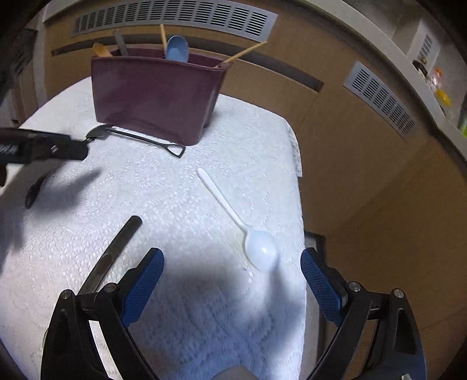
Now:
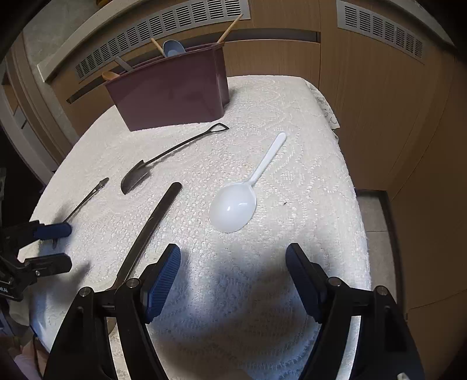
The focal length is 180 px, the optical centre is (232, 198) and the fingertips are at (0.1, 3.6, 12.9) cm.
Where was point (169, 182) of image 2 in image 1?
[128, 212]
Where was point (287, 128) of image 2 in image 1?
[259, 180]
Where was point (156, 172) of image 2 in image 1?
[115, 192]
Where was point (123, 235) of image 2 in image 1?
[73, 261]
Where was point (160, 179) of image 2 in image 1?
[119, 205]
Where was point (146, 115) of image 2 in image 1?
[119, 111]
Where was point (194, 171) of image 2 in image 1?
[156, 207]
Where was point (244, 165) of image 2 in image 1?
[209, 216]
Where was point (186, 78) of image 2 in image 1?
[178, 91]
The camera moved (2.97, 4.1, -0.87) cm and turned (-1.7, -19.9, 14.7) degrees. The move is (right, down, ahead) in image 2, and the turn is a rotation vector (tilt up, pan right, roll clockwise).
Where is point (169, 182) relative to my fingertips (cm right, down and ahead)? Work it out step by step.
Match in image 1: (128, 212)
Lens distortion: too large to triangulate
Estimated depth ≈ 17.6 cm
Right of the camera ≈ -6.4 cm
Down from the camera ≈ -1.6 cm
Offset = (right, down, depth) - fingertips = (-6.4, -1.6, 17.6) - (0.1, 3.6, 12.9) = (-6.5, -5.2, 4.7) cm
Between the fingers? no
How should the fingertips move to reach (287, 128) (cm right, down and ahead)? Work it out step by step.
Match in image 1: (259, 180)
Lens distortion: too large to triangulate
Estimated depth ≈ 20.3 cm
Right of the camera ≈ 6.9 cm
Down from the camera ≈ -8.6 cm
Offset = (right, down, depth) - fingertips = (6.9, -8.6, 20.3) - (0.1, 3.6, 12.9) = (6.8, -12.2, 7.4) cm
Between the fingers? no
